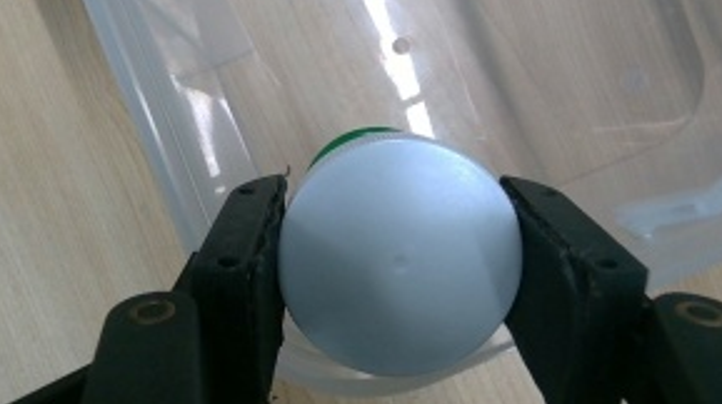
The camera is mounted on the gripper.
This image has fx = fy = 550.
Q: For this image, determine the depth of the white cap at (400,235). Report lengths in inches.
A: 3.2 inches
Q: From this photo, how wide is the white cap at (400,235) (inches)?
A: 1.5 inches
